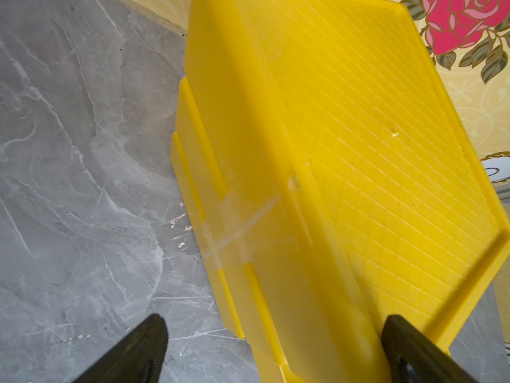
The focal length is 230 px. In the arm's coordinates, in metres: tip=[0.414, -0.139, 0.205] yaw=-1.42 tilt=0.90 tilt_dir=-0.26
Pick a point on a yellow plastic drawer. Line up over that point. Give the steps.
Yellow plastic drawer: at (349, 220)
Going straight down, the gripper lands at: (193, 298)
Error right in the image ~ 0.033 m
Error up in the image ~ 0.043 m
Image right, in the arm's axes = (cos(yaw), sin(yaw)) = (cos(-1.42), sin(-1.42)) = (0.150, -0.989)
Image up, in the arm's axes = (-sin(yaw), cos(yaw)) = (0.989, 0.150)
Move = error right * image right + error up * image up = 0.033 * (0.150, -0.989) + 0.043 * (0.989, 0.150) = (0.047, -0.026) m
Goal = tip + move = (0.414, -0.139) + (0.047, -0.026) = (0.461, -0.165) m
Distance to move = sqrt(0.047**2 + (-0.026)**2) = 0.054 m
Already lined up (within 0.02 m)? 0.054 >= 0.02, so no
